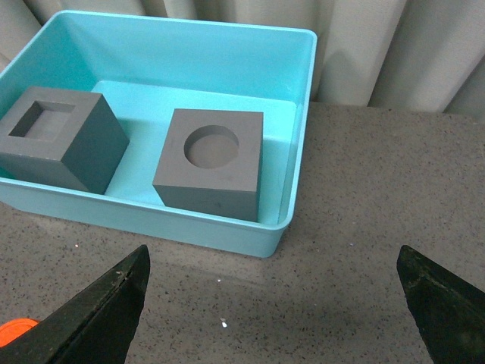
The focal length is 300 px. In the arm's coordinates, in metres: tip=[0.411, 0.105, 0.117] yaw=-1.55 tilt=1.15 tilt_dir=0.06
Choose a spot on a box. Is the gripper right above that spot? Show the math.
Box: at (63, 138)
Where the gripper would land: (267, 344)
Offset right in the image ≈ -0.190 m
Offset up in the image ≈ 0.163 m
Image right, in the arm's axes = (cos(yaw), sin(yaw)) = (cos(-1.55), sin(-1.55)) = (0.021, -1.000)
Image up, in the arm's axes = (-sin(yaw), cos(yaw)) = (1.000, 0.021)
Move = offset right × image right + offset up × image up = -0.190 × (0.021, -1.000) + 0.163 × (1.000, 0.021) = (0.159, 0.193) m
Goal = tip + move = (0.411, 0.105) + (0.159, 0.193) = (0.570, 0.298) m
Length of the move = √(0.159² + 0.193²) = 0.250 m
Lined up (within 0.02 m)? 0.250 ≥ 0.02, so no
